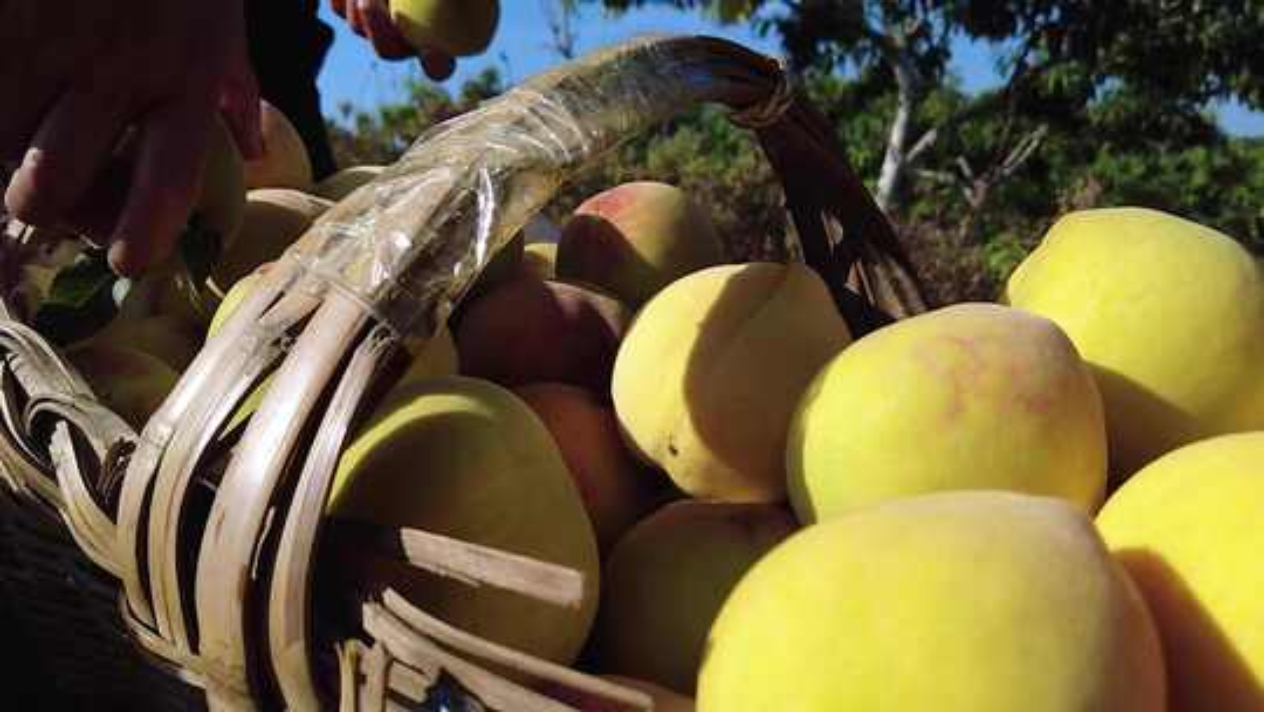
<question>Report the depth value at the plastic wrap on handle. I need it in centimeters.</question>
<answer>63.1 cm.</answer>
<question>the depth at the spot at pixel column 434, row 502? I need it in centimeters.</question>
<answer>63.6 cm.</answer>
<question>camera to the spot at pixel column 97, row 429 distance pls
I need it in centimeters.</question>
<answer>65.3 cm.</answer>
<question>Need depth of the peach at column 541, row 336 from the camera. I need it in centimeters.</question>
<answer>85.4 cm.</answer>
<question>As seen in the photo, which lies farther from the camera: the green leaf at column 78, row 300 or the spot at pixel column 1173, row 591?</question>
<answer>The green leaf at column 78, row 300.</answer>
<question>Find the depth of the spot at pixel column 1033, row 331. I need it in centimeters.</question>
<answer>66.6 cm.</answer>
